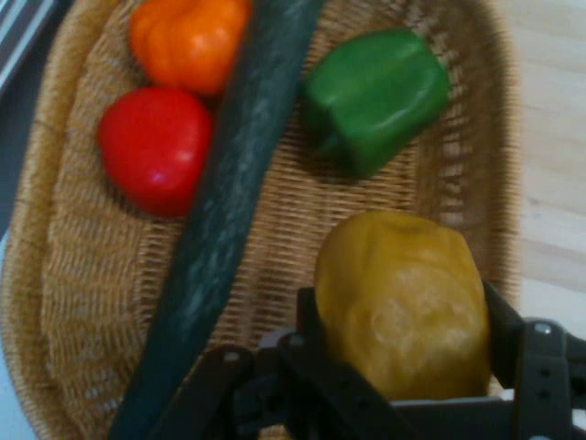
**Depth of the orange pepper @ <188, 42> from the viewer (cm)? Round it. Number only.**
28

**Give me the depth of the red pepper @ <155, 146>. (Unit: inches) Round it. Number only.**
11

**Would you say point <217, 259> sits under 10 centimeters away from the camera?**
No

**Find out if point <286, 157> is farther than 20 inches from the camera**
No

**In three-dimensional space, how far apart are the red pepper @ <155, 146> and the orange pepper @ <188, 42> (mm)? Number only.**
55

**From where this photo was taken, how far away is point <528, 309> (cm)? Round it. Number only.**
33

